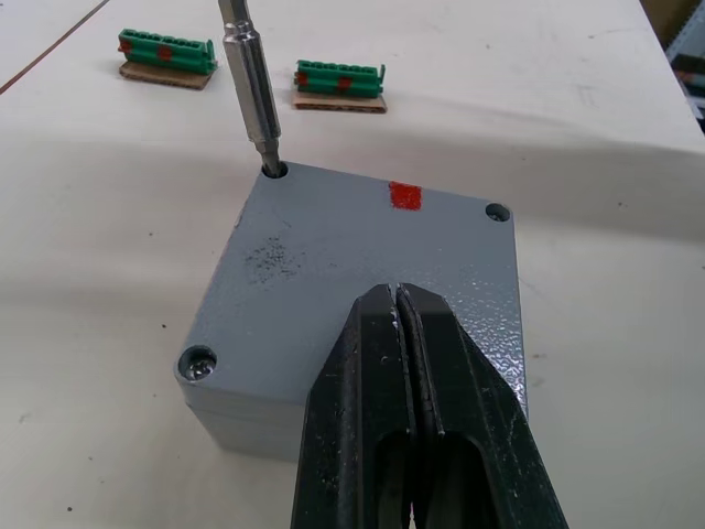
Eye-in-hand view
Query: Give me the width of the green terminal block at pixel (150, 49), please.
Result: 0.6 in
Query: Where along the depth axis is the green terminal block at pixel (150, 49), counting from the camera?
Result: 8.5 in
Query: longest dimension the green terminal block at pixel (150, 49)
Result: 1.8 in
